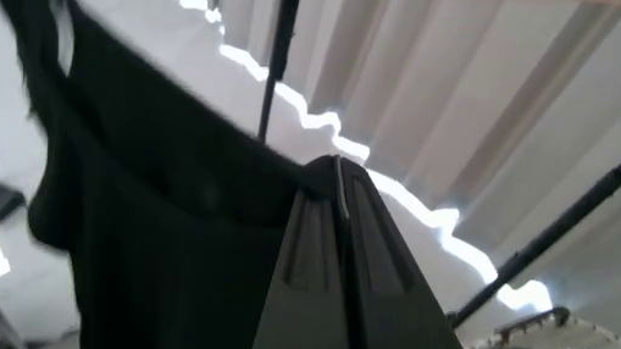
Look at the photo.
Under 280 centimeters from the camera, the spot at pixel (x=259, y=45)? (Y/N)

Y

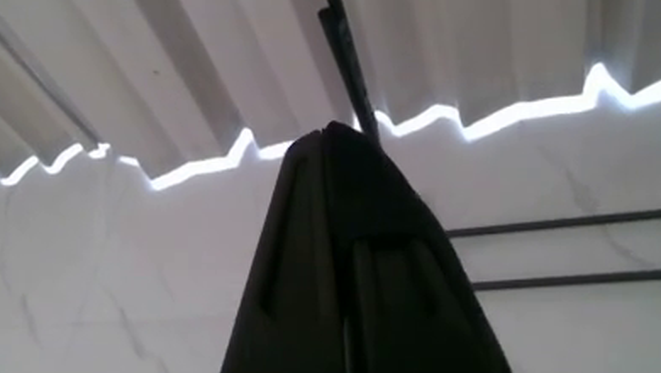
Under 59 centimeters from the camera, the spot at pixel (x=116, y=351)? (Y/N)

N

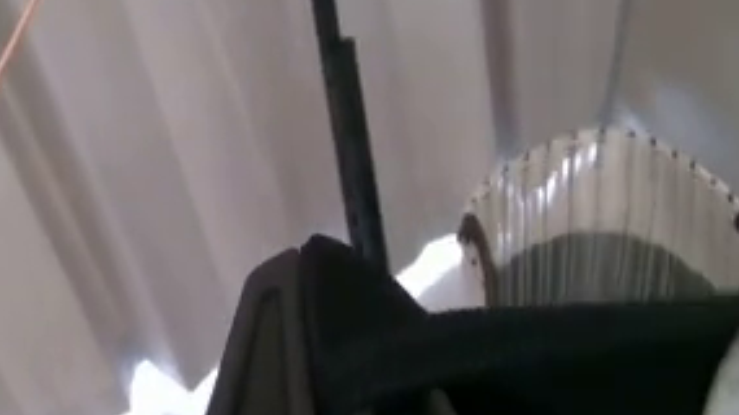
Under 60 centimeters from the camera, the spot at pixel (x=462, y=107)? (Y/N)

N

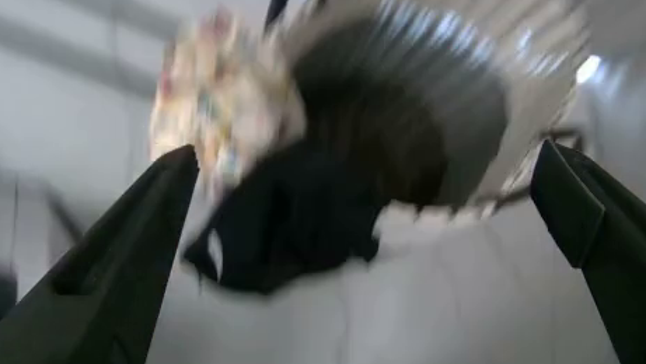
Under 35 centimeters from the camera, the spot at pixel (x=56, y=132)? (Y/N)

N

